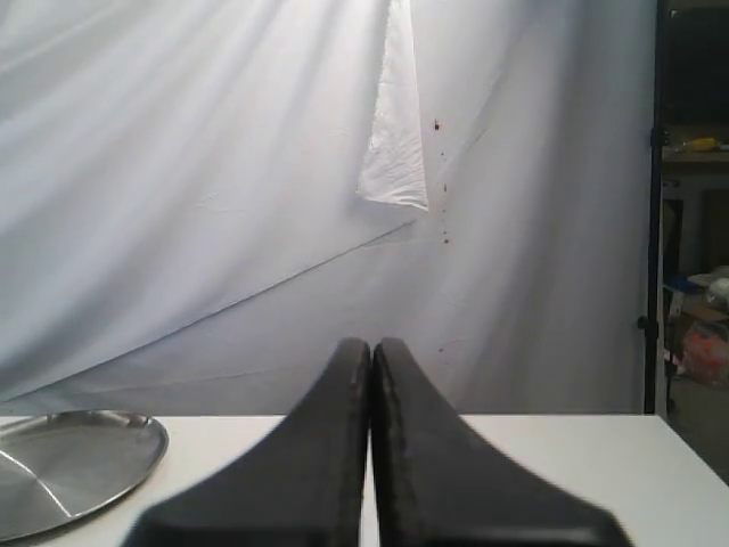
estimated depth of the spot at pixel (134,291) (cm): 122
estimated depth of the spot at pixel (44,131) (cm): 116
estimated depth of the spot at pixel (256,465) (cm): 7
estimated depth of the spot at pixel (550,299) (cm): 125
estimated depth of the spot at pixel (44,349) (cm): 123
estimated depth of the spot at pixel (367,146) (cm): 119
